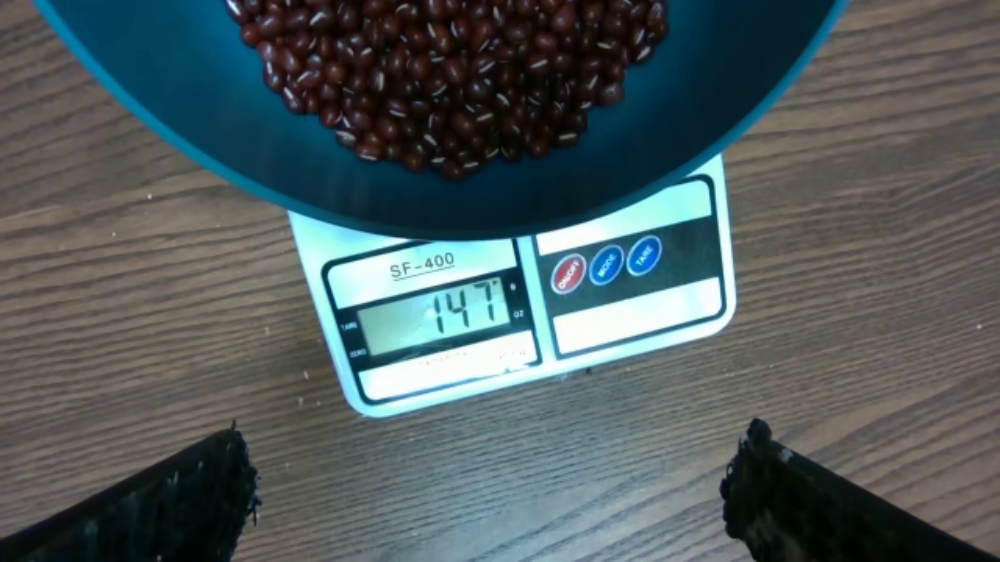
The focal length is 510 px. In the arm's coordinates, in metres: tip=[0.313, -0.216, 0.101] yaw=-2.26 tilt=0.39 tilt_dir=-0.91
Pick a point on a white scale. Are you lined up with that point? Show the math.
White scale: at (460, 319)
Spot straight below the gripper: (477, 353)
Error right in the image: about -0.007 m
Error up in the image: about 0.013 m
Image right, in the arm's axes = (cos(yaw), sin(yaw)) = (cos(-2.26), sin(-2.26)) = (-0.636, -0.772)
Image up, in the arm's axes = (-sin(yaw), cos(yaw)) = (0.772, -0.636)
Move = error right * image right + error up * image up = -0.007 * (-0.636, -0.772) + 0.013 * (0.772, -0.636) = (0.014, -0.003) m
New position = tip + move = (0.313, -0.216) + (0.014, -0.003) = (0.327, -0.219) m
Length of the move = sqrt(0.014^2 + (-0.003)^2) = 0.014 m
Lined up (within 0.02 m)? 0.014 < 0.02, so yes
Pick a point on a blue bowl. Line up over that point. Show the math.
Blue bowl: at (164, 52)
Spot straight below the gripper: (477, 353)
Error right in the image: about -0.072 m
Error up in the image: about 0.082 m
Image right, in the arm's axes = (cos(yaw), sin(yaw)) = (cos(-2.26), sin(-2.26)) = (-0.636, -0.772)
Image up, in the arm's axes = (-sin(yaw), cos(yaw)) = (0.772, -0.636)
Move = error right * image right + error up * image up = -0.072 * (-0.636, -0.772) + 0.082 * (0.772, -0.636) = (0.109, 0.003) m
New position = tip + move = (0.313, -0.216) + (0.109, 0.003) = (0.422, -0.213) m
Length of the move = sqrt(0.109^2 + 0.003^2) = 0.109 m
Lined up to begin with (within 0.02 m)? 0.109 >= 0.02, so no
